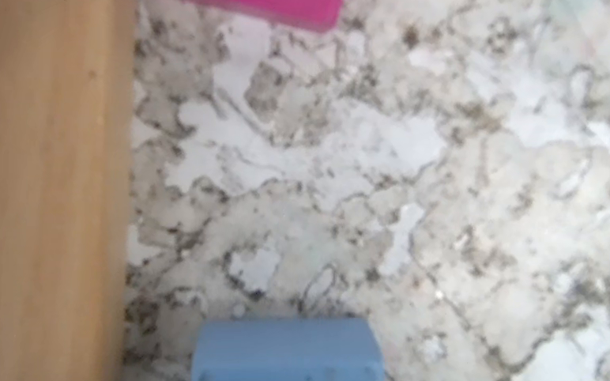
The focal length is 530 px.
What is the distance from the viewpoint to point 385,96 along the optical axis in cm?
8.8

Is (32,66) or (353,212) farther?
(353,212)

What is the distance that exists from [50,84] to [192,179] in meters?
0.027

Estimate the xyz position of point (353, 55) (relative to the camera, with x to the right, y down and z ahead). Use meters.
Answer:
(0.008, -0.020, 0.086)

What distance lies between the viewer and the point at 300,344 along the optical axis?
8.3 centimetres

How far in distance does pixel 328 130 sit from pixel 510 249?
3.7 cm

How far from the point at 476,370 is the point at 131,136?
0.072 m

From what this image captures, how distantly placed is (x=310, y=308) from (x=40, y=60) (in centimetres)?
5.7

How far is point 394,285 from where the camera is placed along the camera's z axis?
0.095 meters

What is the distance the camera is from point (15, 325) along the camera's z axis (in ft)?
0.252

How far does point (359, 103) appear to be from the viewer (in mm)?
88

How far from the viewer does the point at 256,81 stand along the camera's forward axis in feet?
0.282

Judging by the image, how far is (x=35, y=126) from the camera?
0.071m

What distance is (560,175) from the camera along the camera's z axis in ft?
0.304

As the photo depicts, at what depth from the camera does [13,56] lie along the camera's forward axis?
6.9 cm

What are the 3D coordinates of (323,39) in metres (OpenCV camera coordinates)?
(0.003, -0.023, 0.085)

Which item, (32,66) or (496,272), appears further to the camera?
(496,272)

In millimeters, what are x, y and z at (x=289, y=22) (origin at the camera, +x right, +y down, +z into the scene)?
(-2, -23, 78)
